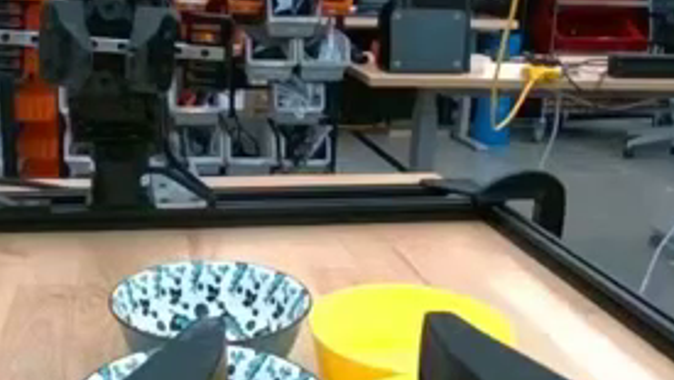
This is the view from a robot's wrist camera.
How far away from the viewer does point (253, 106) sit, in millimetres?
2475 millimetres
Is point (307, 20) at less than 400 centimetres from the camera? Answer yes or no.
yes
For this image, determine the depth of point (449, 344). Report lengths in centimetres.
9.4 centimetres
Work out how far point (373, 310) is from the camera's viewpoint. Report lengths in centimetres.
54.6 centimetres
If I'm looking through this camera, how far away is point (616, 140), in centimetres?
485.7 centimetres
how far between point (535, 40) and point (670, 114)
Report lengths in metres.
1.059 metres
